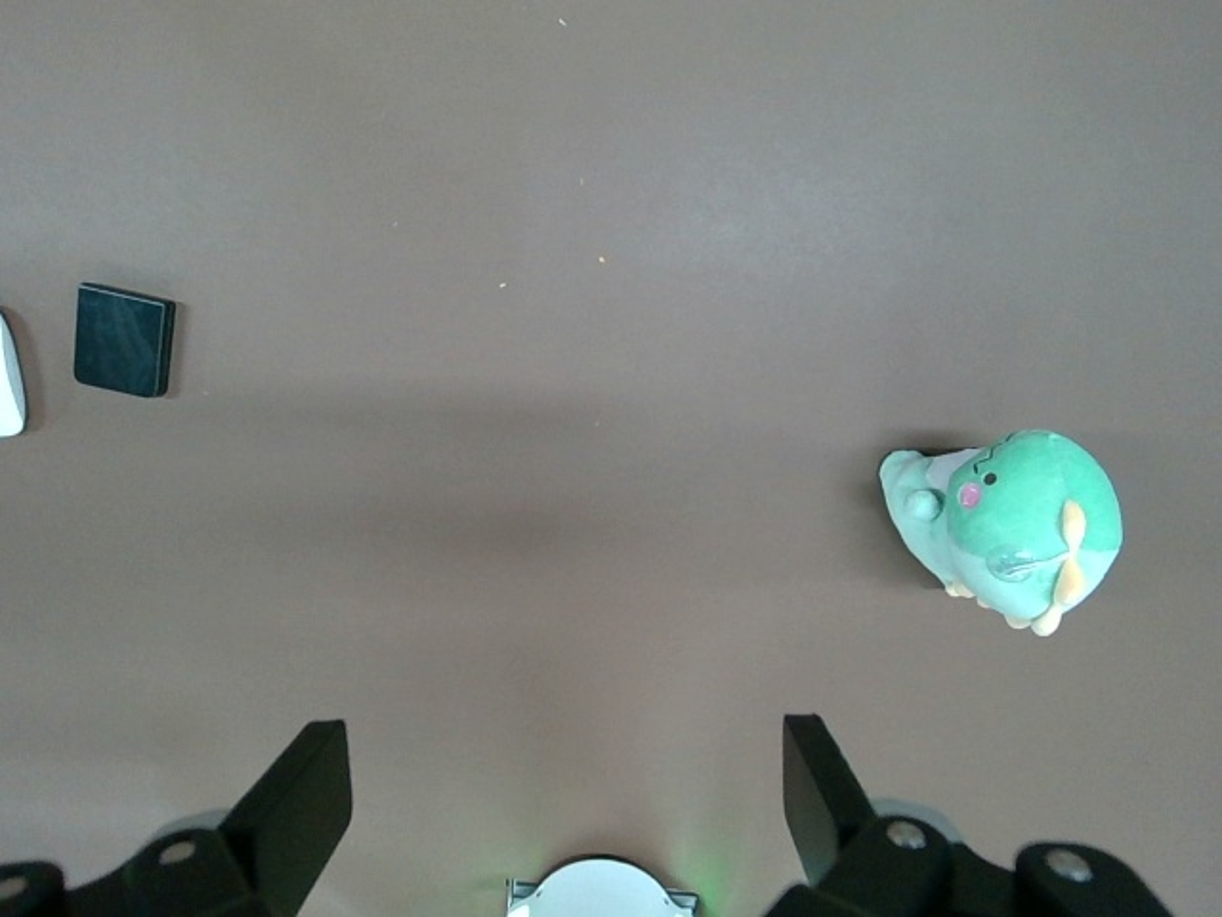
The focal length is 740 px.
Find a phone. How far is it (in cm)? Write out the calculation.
Position in the image: (125, 342)
Endpoints: (117, 390), (128, 291)
Size in the image = √((128 - 117)² + (390 - 291)²) = 100 px
True size ≈ 8.3 cm
Depth = focal length × true size / size in the image = 740 × 8.3 / 100 = 61.4 cm
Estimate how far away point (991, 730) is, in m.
0.675
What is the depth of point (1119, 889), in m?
0.091
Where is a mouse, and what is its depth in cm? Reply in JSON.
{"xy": [10, 375], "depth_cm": 61.6}
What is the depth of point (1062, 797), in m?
0.688
